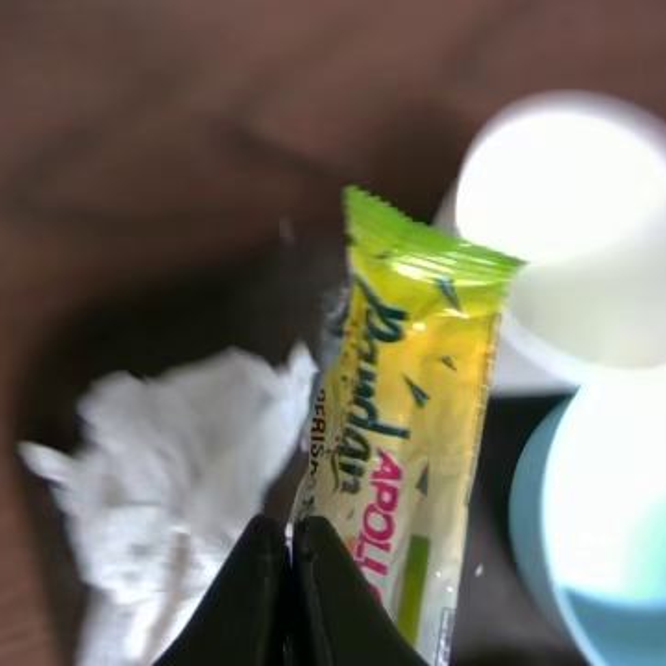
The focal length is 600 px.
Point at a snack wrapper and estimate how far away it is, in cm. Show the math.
Location: (396, 417)
Edges: (313, 411), (477, 441)
Apparent span = √((477 - 313)² + (441 - 411)²) = 167 px
Physical span ≈ 2.9 cm
Depth = focal length · physical span / apparent span = 600 · 2.9 / 167 = 10.4 cm
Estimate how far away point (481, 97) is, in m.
0.265
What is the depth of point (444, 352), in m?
0.105
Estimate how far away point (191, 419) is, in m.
0.191
